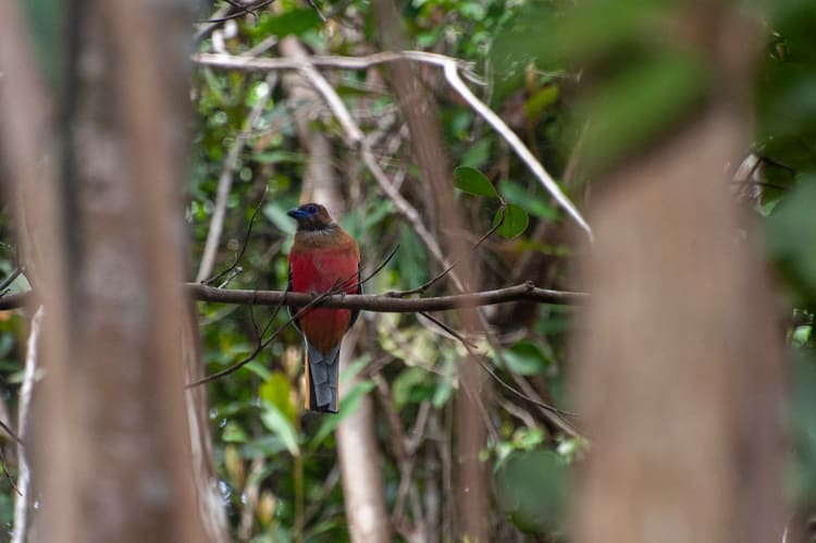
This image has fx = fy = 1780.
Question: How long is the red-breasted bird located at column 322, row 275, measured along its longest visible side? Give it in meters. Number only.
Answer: 0.31

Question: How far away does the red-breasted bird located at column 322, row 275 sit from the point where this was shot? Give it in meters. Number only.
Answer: 2.66

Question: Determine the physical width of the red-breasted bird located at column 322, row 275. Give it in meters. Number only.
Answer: 0.10

